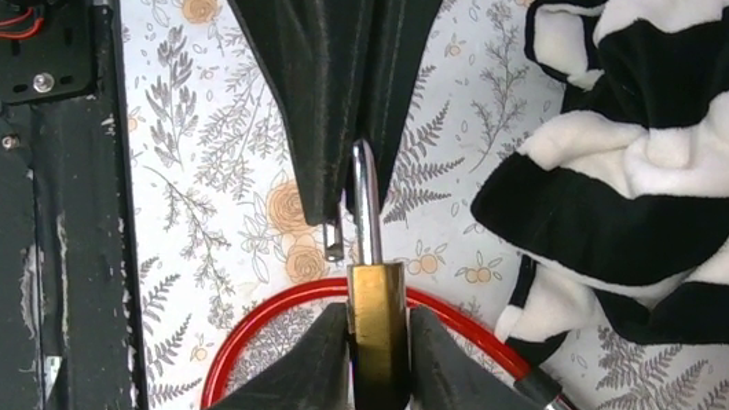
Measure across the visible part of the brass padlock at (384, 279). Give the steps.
Real size ≈ 1.1 cm
Endpoints: (350, 281), (404, 278)
Apparent size = √((404 − 350)² + (281 − 278)²) = 54 px
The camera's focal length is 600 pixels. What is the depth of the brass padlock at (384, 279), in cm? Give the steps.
Depth = focal length × real size ÷ apparent size = 600 × 1.1 ÷ 54 = 12.2 cm
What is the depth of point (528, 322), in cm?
34.6
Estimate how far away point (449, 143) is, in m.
0.412
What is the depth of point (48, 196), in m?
0.418
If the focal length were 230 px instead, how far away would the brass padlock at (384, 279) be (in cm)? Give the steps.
Depth = focal length × real size ÷ apparent size = 230 × 1.1 ÷ 54 = 4.7 cm
